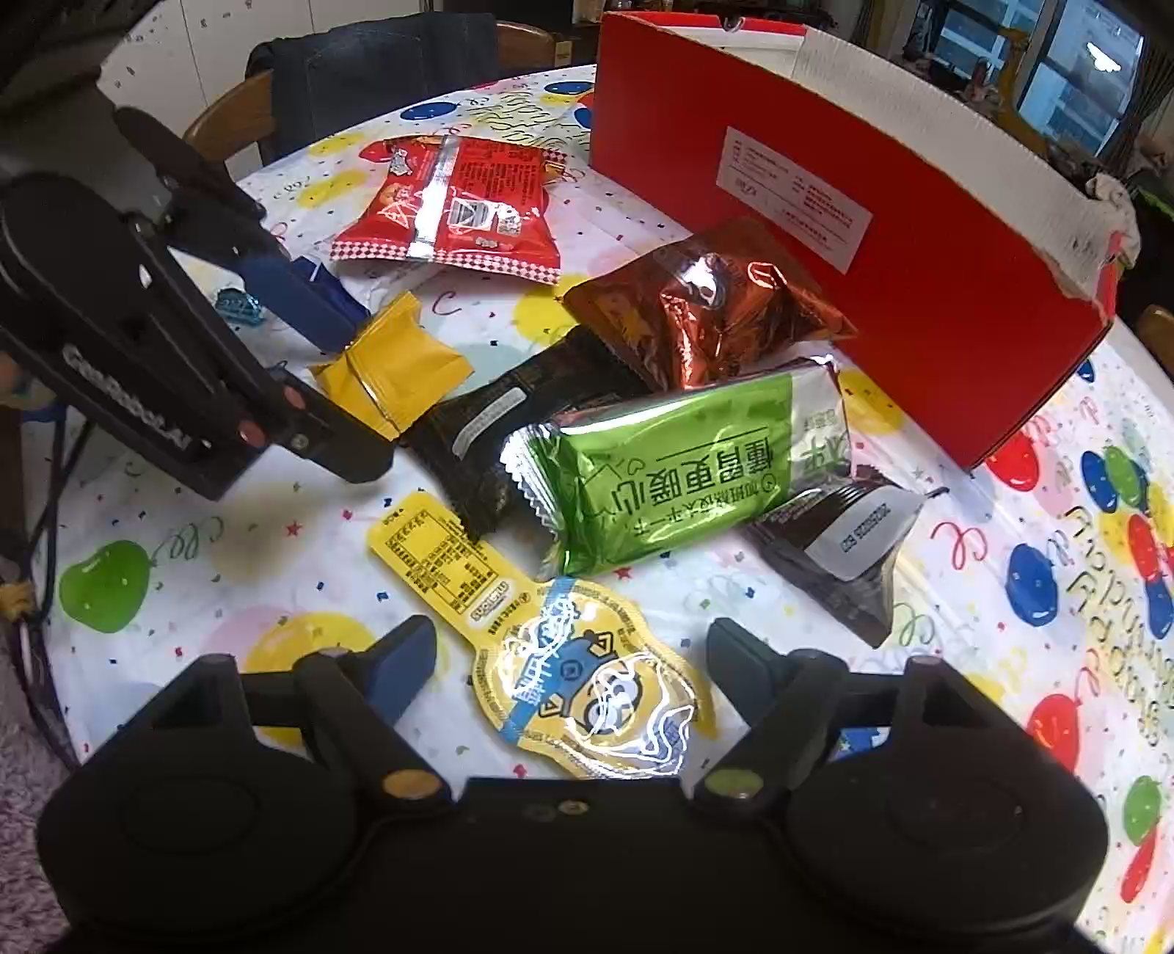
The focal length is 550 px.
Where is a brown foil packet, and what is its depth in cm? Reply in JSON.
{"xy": [458, 439], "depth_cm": 17.3}
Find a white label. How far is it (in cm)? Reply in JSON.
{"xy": [797, 200], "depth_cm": 20.0}
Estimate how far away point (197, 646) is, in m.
0.151
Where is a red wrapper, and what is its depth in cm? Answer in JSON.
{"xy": [458, 200], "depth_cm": 21.6}
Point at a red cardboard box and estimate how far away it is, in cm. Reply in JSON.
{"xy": [972, 273], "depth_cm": 15.0}
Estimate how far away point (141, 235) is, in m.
0.089
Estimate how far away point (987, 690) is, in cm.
15.8
